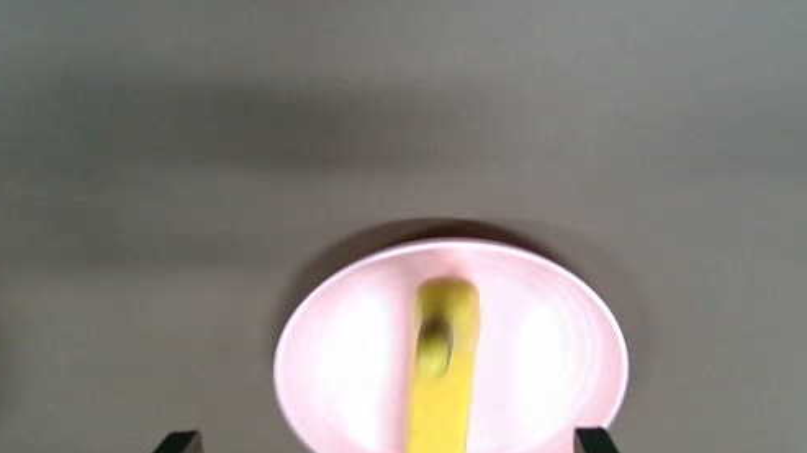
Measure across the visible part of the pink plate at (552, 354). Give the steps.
True size ≈ 19.6 cm
Opposite edges: (275, 367), (627, 367)
Size in the image = 627 - 275 = 352 px
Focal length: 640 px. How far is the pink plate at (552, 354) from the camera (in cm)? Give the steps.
Depth = focal length · true size / size in the image = 640 · 19.6 / 352 = 35.6 cm
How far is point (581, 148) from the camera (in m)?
0.31
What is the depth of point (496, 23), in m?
0.28
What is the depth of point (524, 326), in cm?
35.3
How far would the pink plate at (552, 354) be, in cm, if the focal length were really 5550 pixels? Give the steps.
Depth = focal length · true size / size in the image = 5550 · 19.6 / 352 = 309.0 cm
